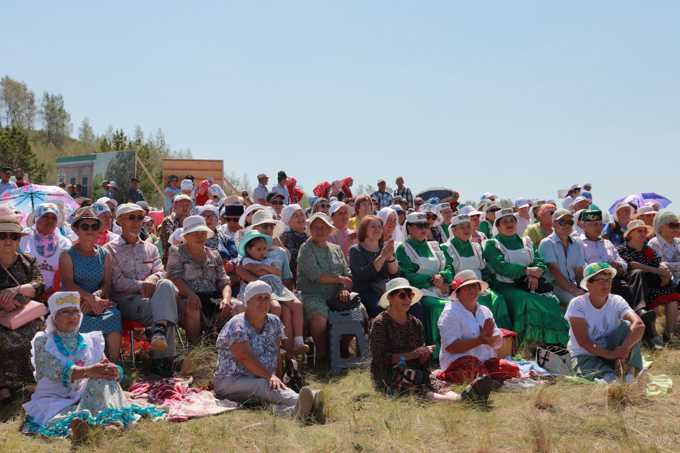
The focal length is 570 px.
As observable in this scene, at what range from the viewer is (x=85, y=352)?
4.39 metres

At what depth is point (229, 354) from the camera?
4801mm

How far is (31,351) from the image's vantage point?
177 inches

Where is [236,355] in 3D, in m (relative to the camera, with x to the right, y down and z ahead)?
(-0.85, 1.06, 4.68)

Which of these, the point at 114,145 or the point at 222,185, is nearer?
the point at 222,185

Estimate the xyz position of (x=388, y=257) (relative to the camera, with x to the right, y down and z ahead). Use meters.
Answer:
(0.54, 0.35, 6.31)

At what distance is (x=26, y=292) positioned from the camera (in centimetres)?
491

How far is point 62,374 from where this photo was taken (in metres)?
4.21

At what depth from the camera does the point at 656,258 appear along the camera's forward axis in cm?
725

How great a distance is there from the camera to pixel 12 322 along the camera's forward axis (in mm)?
4723

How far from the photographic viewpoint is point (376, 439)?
3.97m

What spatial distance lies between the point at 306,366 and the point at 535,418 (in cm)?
263

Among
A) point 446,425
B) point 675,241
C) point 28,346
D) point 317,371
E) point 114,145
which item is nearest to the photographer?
point 446,425

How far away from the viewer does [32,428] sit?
4105 millimetres

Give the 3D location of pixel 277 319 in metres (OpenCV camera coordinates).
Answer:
(-0.55, 0.81, 5.03)

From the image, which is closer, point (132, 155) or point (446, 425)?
point (446, 425)

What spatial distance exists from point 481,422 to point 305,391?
1314 millimetres

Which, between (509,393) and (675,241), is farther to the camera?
(675,241)

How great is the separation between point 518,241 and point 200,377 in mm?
4017

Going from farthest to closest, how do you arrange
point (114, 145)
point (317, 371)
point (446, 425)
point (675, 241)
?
1. point (114, 145)
2. point (675, 241)
3. point (317, 371)
4. point (446, 425)

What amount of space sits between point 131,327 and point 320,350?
191 cm

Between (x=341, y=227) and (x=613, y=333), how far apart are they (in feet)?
11.2

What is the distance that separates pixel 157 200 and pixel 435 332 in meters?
23.4
